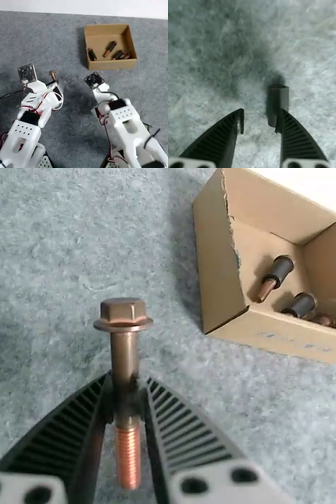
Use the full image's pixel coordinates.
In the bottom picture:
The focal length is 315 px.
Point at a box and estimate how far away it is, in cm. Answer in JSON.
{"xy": [220, 273], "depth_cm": 24.4}
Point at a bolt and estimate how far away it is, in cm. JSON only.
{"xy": [123, 350], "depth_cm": 10.9}
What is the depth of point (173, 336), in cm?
23.8
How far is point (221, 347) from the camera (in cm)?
25.5
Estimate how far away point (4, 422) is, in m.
0.167
